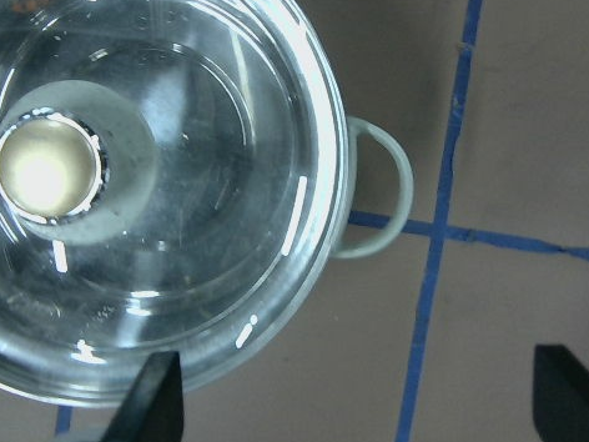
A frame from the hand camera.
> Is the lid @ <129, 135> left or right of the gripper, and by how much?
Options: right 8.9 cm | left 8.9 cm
left 8.9 cm
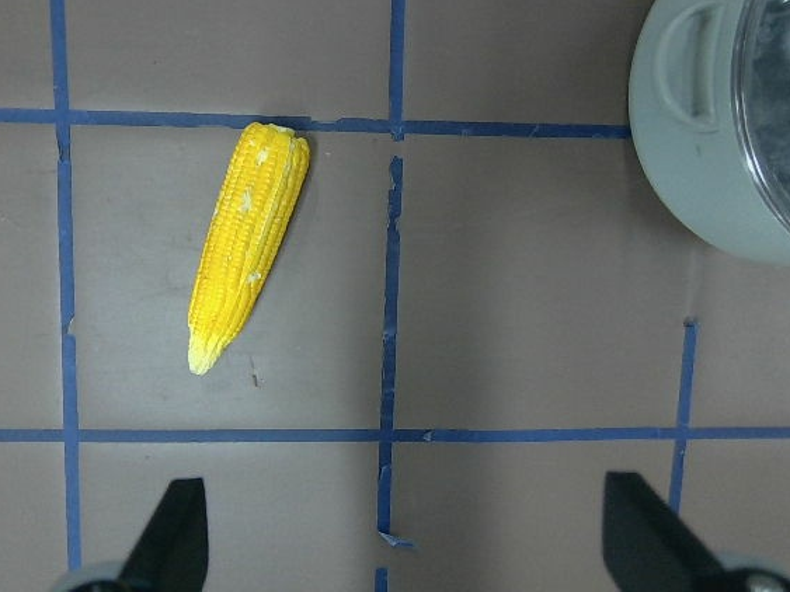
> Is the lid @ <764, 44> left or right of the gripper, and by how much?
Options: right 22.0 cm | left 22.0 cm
right 22.0 cm
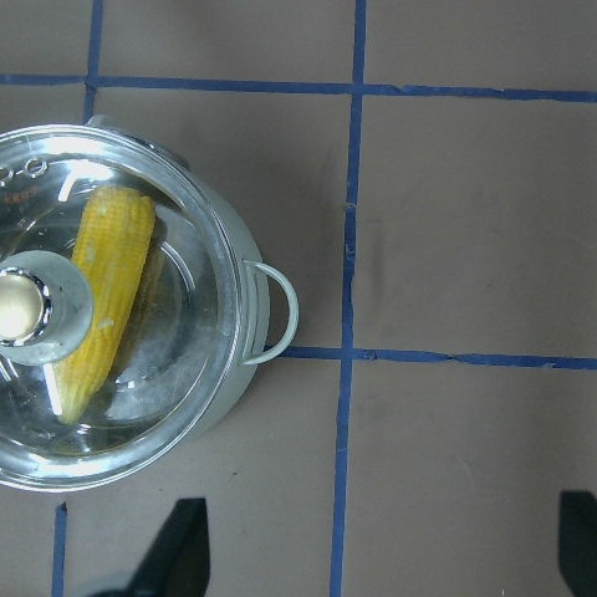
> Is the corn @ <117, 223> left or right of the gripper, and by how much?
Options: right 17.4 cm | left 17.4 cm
left 17.4 cm
